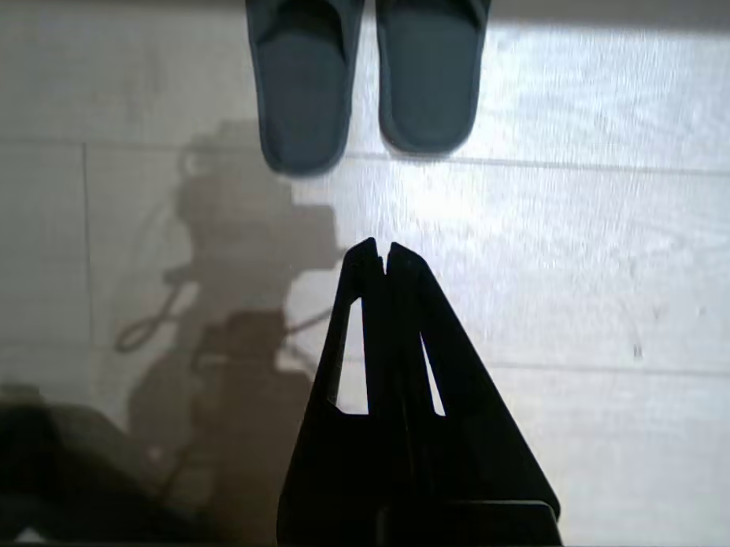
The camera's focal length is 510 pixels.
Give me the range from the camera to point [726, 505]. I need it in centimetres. approximately 54.2cm
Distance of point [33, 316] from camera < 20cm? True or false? false
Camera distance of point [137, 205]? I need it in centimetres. approximately 46.9cm
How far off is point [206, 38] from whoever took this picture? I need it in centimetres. approximately 44.5cm
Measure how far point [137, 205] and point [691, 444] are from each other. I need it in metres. approximately 0.602m
